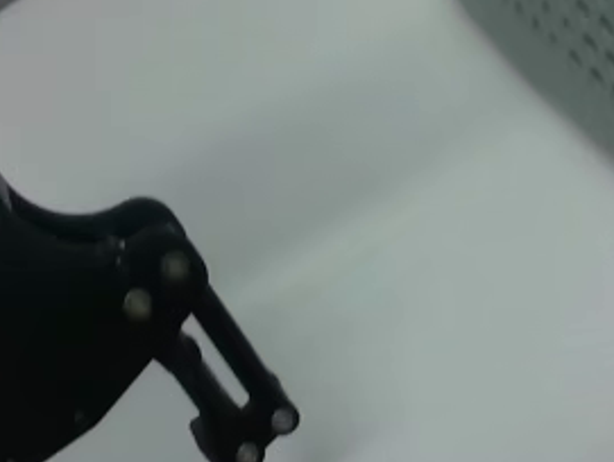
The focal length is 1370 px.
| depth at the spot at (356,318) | 36.6 centimetres |
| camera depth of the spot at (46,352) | 23.4 centimetres |
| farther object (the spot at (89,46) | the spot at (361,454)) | the spot at (89,46) |
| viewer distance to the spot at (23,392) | 23.5 centimetres |
